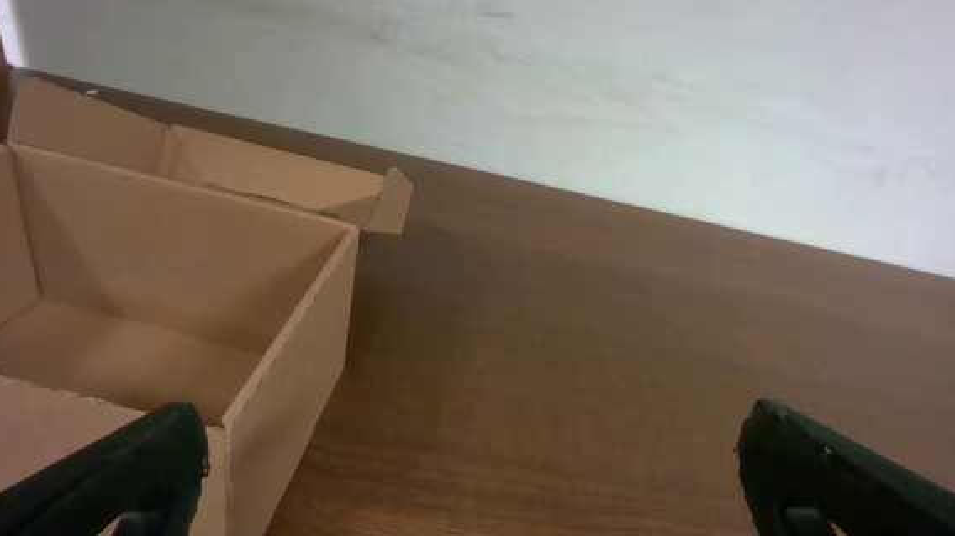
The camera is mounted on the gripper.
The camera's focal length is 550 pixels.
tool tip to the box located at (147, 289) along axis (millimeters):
197
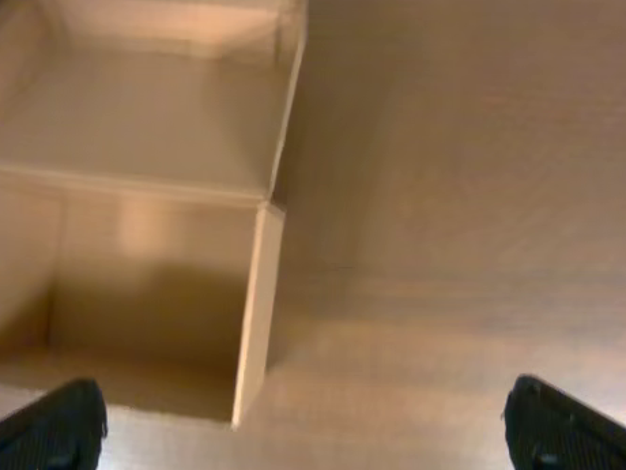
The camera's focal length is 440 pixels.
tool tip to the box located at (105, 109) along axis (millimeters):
239
